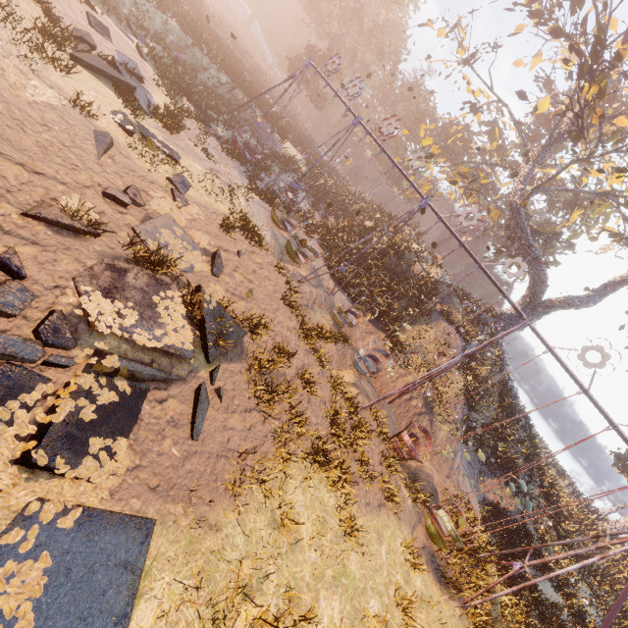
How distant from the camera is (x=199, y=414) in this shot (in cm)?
600

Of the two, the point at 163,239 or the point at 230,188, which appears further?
the point at 230,188

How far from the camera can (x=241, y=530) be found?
17.3ft

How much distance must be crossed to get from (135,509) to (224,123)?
21.8 meters

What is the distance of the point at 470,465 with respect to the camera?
17734 mm

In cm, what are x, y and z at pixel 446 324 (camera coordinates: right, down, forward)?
(844, 65, 1994)

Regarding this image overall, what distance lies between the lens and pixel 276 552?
5.63 m

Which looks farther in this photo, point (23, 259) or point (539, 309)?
point (539, 309)

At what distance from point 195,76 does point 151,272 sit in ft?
69.2

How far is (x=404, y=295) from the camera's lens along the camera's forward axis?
786 inches

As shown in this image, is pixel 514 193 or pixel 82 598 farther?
pixel 514 193

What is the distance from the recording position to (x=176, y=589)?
13.9 feet

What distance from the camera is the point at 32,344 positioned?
14.9 ft

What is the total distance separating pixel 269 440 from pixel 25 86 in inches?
409

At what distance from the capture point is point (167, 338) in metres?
6.21

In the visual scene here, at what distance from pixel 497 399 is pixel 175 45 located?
31939 mm

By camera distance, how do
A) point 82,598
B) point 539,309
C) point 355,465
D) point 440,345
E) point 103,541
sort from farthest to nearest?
point 539,309, point 440,345, point 355,465, point 103,541, point 82,598

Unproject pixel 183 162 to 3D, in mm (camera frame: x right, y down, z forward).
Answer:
(-5032, -5824, 12062)

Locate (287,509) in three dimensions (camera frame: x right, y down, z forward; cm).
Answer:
(-55, 396, 636)

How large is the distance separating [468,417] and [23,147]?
67.1ft

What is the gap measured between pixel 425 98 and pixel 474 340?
51947 mm

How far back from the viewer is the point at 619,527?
3191 centimetres

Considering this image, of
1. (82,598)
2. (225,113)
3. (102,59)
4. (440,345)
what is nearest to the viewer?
(82,598)
